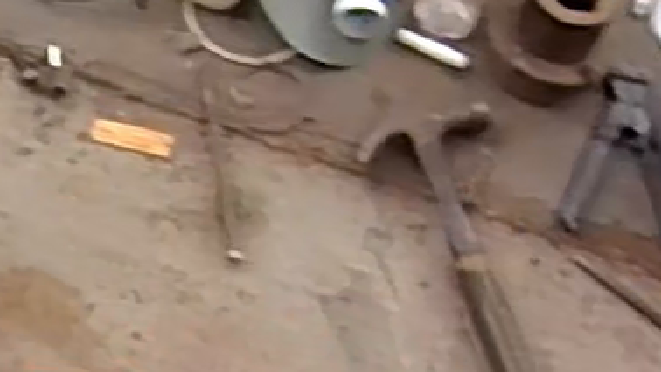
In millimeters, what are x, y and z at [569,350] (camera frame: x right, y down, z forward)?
(217, 152, 1130)

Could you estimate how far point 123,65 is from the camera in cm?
120.2

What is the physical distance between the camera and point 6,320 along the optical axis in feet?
3.398

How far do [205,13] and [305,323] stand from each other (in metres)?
0.370

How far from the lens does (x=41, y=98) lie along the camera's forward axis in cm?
117.0

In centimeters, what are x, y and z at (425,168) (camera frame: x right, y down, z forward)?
(9.2, -1.7, 117.3)

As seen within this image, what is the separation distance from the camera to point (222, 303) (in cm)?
107.8

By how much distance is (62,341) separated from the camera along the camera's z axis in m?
1.035

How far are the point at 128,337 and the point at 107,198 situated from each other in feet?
0.492

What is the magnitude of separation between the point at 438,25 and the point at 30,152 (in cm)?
46.7

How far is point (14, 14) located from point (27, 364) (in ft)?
1.308

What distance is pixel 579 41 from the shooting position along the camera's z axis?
1.222 metres

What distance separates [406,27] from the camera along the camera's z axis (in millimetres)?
1280

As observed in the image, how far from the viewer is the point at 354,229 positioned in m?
1.161

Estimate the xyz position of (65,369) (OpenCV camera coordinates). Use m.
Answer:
(-0.236, 0.165, 1.024)

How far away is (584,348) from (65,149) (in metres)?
0.531

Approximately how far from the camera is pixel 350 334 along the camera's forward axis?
1080mm

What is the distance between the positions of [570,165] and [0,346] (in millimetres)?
590
